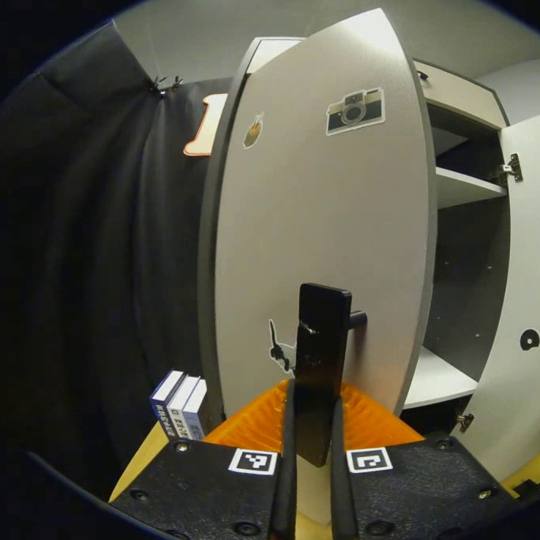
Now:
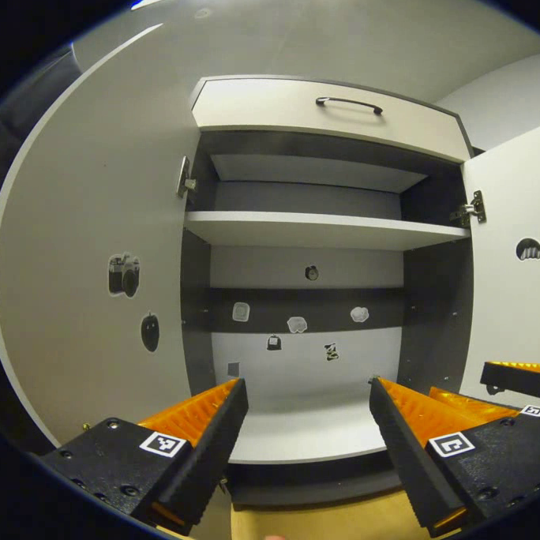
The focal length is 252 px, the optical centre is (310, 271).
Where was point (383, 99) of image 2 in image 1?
[430, 70]
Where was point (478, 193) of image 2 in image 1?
[514, 155]
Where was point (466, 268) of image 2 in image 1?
[502, 224]
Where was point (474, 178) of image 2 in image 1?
[510, 142]
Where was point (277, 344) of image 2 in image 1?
hidden
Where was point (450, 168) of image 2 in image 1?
[489, 133]
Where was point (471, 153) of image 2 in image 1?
[507, 122]
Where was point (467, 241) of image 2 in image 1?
[504, 199]
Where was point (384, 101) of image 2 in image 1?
[431, 71]
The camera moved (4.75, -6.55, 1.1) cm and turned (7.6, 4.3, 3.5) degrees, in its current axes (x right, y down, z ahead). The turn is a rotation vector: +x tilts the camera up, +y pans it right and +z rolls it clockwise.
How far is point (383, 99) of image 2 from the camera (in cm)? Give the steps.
Match in image 1: (430, 70)
Lens distortion: too large to triangulate
Depth by eye ≈ 35.8 cm
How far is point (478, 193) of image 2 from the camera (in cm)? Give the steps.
Match in image 1: (514, 155)
Lens distortion: too large to triangulate
Depth by eye ≈ 35.2 cm
